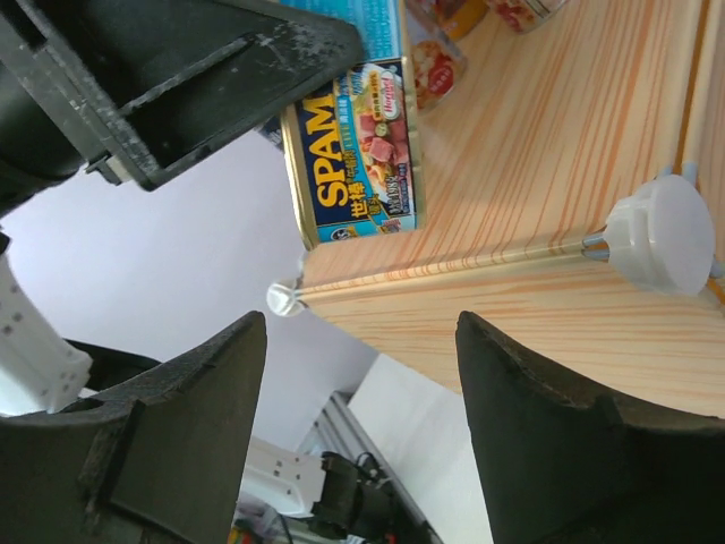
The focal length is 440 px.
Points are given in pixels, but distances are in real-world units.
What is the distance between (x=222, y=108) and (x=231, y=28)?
0.024 m

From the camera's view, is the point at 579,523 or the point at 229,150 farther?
the point at 229,150

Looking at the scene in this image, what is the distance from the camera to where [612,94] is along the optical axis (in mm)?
190

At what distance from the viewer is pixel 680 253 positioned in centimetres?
12.6

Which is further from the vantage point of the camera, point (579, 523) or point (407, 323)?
point (407, 323)

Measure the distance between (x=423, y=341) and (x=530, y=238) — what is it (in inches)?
6.95

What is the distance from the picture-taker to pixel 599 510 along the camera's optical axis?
0.064 meters

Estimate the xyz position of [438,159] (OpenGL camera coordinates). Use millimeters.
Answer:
(50, 78, -306)

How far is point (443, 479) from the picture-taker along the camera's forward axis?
55.9cm

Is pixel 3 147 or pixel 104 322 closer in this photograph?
pixel 3 147

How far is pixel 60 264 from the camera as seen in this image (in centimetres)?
65.7

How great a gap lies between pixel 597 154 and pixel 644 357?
102 millimetres

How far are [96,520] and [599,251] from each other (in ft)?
0.506

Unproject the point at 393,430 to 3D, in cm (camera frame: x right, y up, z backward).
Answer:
(4.3, -24.6, -68.5)

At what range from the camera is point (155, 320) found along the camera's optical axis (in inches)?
28.57

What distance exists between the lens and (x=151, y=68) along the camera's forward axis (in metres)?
0.137

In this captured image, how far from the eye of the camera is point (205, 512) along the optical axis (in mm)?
92
